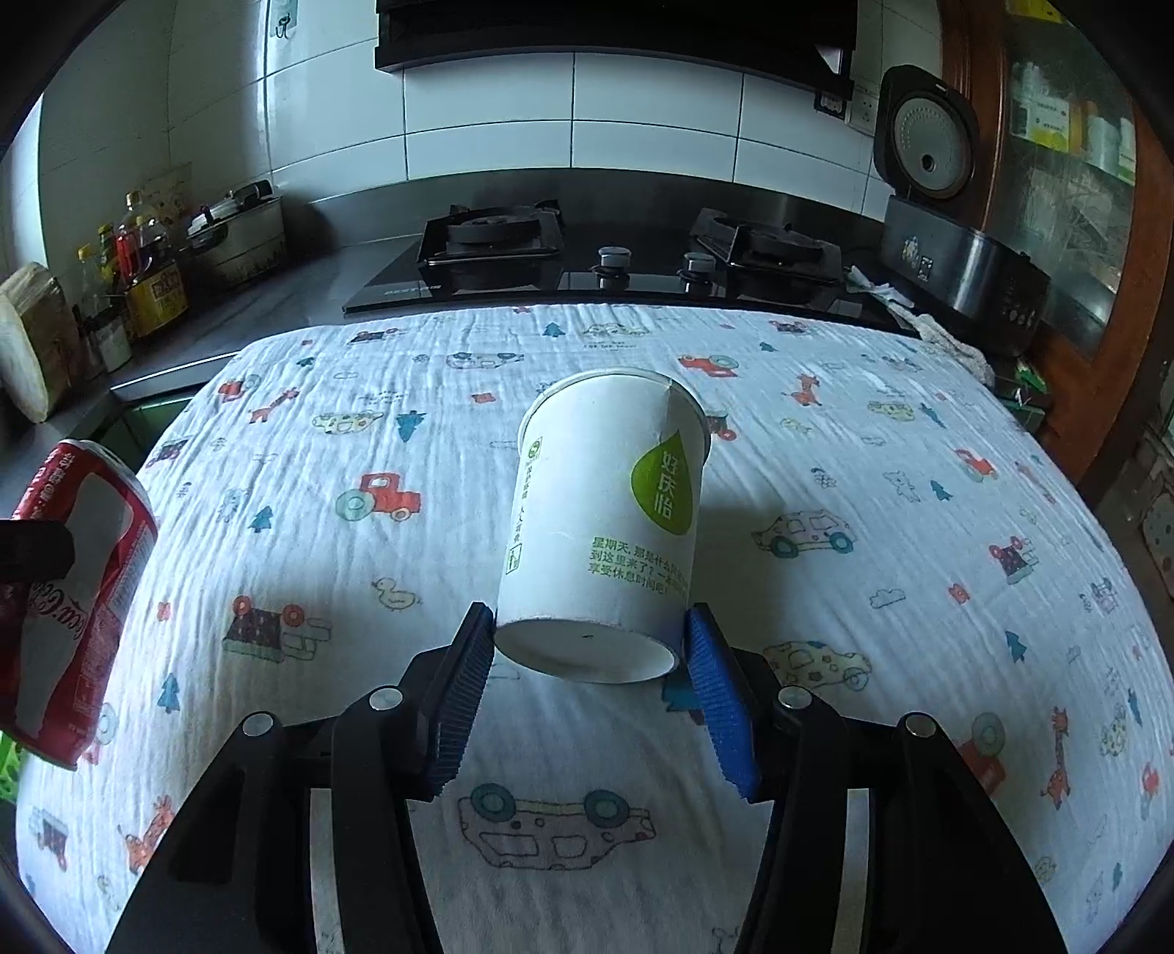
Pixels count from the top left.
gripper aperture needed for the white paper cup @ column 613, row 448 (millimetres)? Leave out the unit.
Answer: 53
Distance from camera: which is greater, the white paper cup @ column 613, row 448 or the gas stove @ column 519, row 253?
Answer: gas stove
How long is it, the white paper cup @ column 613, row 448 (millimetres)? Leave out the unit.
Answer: 97
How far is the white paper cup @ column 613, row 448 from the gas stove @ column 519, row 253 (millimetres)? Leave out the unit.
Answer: 531
